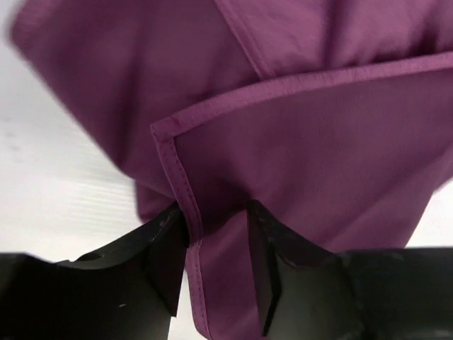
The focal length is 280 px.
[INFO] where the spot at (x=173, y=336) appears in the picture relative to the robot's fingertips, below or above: below
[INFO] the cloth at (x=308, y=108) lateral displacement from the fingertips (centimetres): right: 4.5
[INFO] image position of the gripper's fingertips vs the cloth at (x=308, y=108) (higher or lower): lower
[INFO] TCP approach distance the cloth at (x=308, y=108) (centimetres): 2.8
